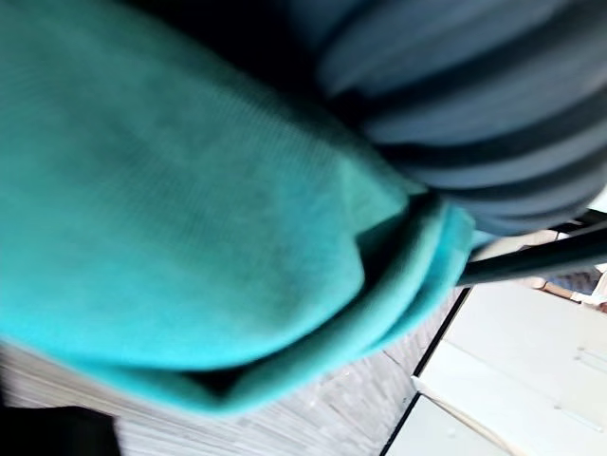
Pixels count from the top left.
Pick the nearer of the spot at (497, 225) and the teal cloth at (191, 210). The teal cloth at (191, 210) is nearer.
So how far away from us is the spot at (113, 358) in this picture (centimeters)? That's 6.9 centimeters.
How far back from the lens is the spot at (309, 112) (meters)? Looks like 0.064 meters.
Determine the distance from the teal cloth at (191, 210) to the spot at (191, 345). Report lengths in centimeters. Estimated: 3.3 centimeters.
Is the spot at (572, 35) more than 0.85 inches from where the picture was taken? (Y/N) Y
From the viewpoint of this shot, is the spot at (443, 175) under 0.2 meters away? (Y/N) Y
